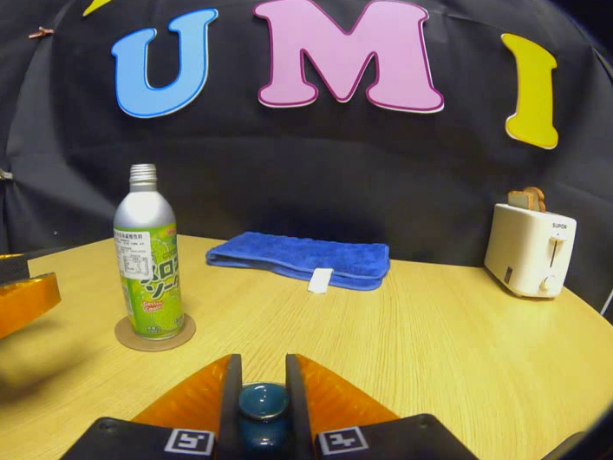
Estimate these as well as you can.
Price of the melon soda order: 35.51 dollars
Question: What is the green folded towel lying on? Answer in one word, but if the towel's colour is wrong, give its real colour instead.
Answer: Blue

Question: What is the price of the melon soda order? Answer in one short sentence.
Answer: The melon soda order costs 35.51 dollars.

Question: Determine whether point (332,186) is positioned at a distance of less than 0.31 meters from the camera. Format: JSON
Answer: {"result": false}

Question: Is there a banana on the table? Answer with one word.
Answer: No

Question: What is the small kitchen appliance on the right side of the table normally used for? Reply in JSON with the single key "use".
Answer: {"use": "toasting bread"}

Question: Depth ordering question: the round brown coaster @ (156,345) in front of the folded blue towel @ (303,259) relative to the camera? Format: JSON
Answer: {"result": true}

